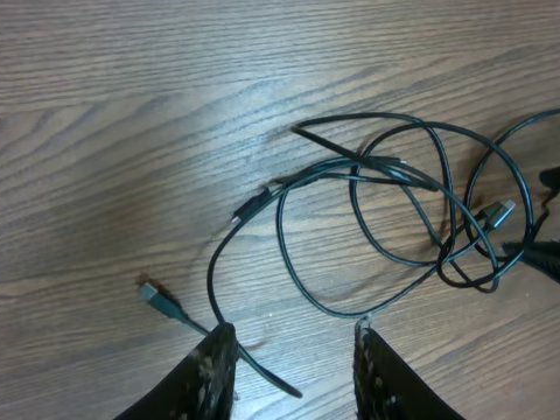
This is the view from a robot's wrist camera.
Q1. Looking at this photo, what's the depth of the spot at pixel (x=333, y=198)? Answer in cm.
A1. 34.6 centimeters

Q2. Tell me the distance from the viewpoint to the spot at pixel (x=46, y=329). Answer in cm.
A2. 31.5 centimeters

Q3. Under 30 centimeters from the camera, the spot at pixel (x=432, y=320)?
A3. No

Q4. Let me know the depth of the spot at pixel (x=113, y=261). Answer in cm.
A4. 31.7 centimeters

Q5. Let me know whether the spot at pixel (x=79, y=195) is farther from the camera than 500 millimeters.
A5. No

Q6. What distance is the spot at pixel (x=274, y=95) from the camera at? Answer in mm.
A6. 324 millimeters

